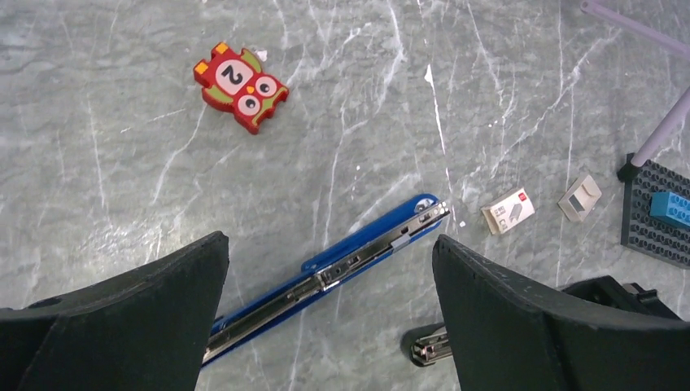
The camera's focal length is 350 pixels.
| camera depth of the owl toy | 29 cm |
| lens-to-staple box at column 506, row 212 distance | 37 cm |
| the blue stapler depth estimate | 32 cm |
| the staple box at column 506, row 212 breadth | 3 cm |
